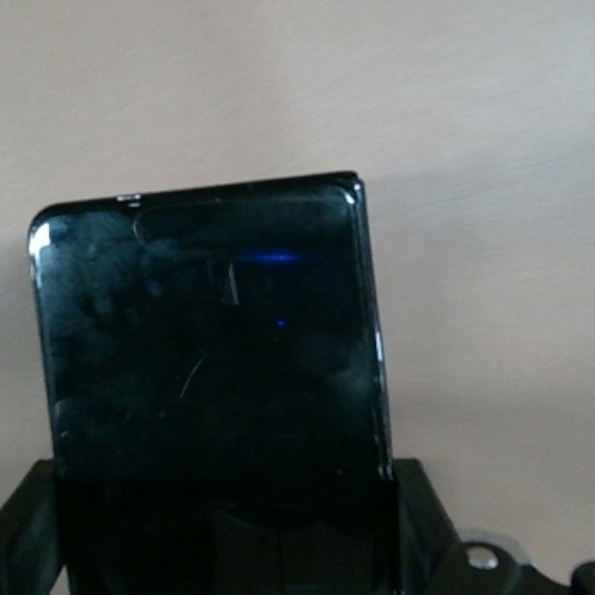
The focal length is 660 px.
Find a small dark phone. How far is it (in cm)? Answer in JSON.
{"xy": [209, 314], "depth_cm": 13.3}
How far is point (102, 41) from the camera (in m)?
0.17
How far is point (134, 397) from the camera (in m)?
0.14
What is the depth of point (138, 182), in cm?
17.3
